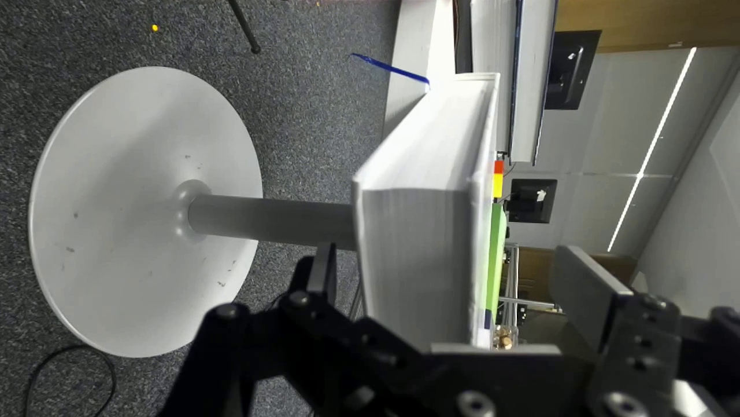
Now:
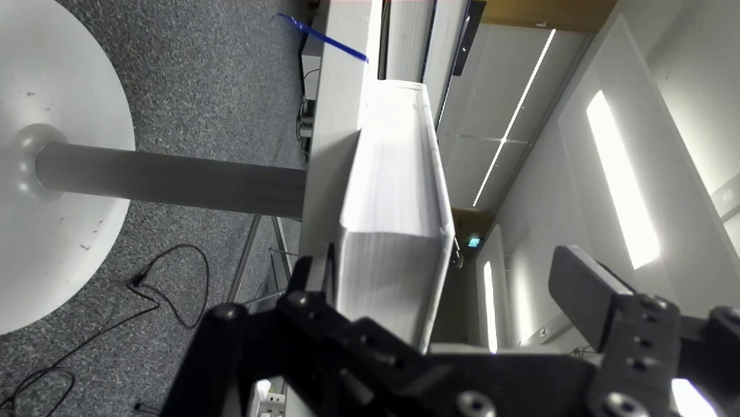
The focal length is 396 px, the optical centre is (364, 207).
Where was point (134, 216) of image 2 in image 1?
[261, 258]
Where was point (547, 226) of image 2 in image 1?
[710, 274]
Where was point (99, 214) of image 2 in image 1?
[233, 254]
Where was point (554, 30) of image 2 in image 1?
[694, 48]
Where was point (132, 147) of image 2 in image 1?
[259, 196]
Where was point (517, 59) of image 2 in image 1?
[648, 86]
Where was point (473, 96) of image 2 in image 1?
[596, 130]
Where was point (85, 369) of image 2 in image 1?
hidden
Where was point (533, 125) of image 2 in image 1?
[677, 156]
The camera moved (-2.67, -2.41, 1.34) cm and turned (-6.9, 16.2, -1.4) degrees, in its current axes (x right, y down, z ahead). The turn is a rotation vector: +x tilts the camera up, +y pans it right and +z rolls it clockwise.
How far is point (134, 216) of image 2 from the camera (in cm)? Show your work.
In image 1: (261, 258)
Lens distortion: small
Corrected for the turn = (261, 258) rotated by (6.9, -16.2, 1.4) degrees = (129, 209)
Disparity in y = 209 - 216 = -7 px, too small to triangulate
Depth by eye ~ 121.2 cm
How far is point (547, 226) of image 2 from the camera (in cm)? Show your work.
In image 1: (710, 274)
Lens distortion: small
Corrected for the turn = (710, 274) rotated by (6.9, -16.2, 1.4) degrees = (545, 224)
Disparity in x = 545 - 547 = -2 px, too small to triangulate
Depth by eye ~ 413.2 cm
